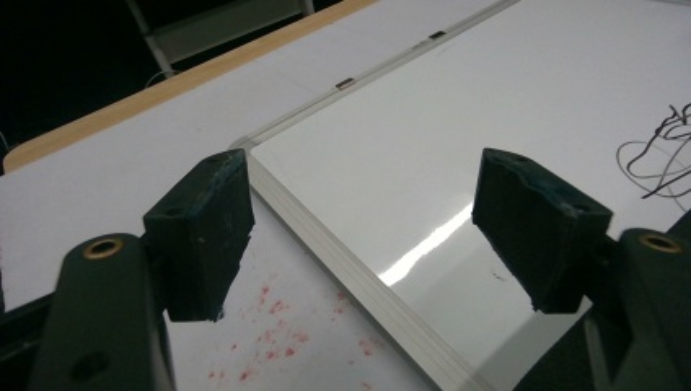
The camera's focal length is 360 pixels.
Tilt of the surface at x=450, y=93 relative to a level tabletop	1 degree
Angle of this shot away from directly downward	44 degrees
